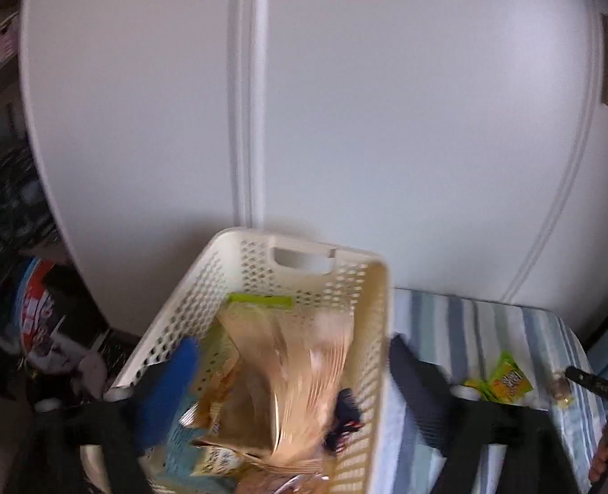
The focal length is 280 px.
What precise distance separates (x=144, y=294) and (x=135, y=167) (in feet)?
0.920

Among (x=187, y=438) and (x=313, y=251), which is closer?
(x=187, y=438)

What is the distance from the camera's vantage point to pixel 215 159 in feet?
1.010

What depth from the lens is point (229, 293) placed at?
1.068ft

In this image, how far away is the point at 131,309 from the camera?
1.760 ft

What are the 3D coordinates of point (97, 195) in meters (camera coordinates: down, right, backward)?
(-0.090, -0.333, -0.356)

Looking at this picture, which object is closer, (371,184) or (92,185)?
(371,184)

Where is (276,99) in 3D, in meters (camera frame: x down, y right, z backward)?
(-0.155, -0.027, -0.261)

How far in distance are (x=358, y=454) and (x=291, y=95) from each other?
0.321m

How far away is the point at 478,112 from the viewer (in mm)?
231

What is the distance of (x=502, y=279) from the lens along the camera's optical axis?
13.79 inches

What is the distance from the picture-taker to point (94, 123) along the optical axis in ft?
0.922

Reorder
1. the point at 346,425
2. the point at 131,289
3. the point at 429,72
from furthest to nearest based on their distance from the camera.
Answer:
the point at 131,289, the point at 429,72, the point at 346,425

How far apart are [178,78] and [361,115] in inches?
8.09

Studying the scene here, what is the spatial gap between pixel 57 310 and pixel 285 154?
0.894 meters

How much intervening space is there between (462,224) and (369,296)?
158 mm

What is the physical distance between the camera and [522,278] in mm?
341

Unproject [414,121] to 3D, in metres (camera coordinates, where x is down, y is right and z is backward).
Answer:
(-0.132, 0.116, -0.254)

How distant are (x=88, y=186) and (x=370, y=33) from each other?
0.451m

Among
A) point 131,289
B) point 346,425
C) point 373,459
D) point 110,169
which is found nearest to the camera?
point 373,459

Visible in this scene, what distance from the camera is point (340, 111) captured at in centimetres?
26.1

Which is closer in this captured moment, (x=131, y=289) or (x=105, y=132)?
(x=105, y=132)

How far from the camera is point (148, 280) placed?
18.07 inches
